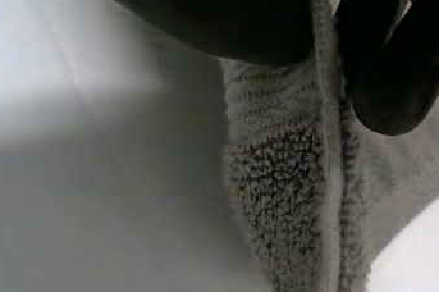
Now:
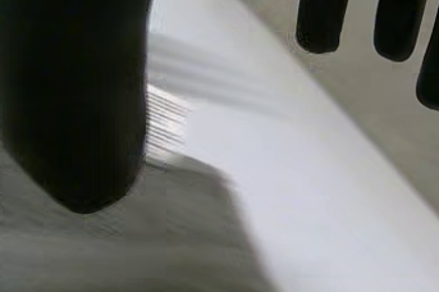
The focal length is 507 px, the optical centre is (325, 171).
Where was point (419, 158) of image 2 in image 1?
out of view
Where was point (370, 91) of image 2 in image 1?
out of view
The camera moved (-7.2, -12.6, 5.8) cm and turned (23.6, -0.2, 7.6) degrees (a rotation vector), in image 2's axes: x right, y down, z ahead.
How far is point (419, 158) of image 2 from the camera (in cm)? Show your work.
In image 1: out of view, so can't triangulate
Depth ≈ 69.1 cm
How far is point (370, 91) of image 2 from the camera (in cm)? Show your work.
In image 1: out of view, so can't triangulate
Depth ≈ 73.7 cm
